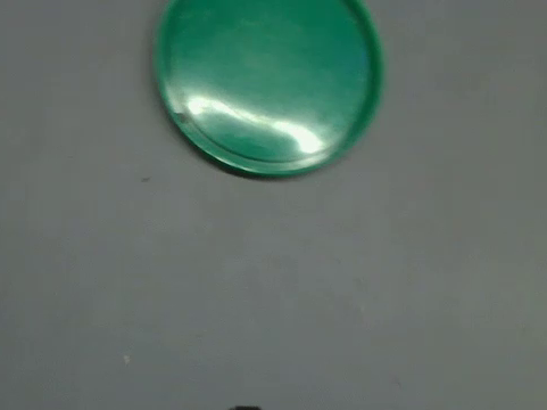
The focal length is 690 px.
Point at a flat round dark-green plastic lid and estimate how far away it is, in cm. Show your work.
Location: (270, 80)
Edges: (159, 88), (380, 88)
Apparent size = 380 − 159 = 221 px
Real size ≈ 8.6 cm
Depth = focal length × real size ÷ apparent size = 690 × 8.6 ÷ 221 = 26.9 cm
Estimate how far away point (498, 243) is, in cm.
27.2
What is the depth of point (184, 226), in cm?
26.2
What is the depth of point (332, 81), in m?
0.270
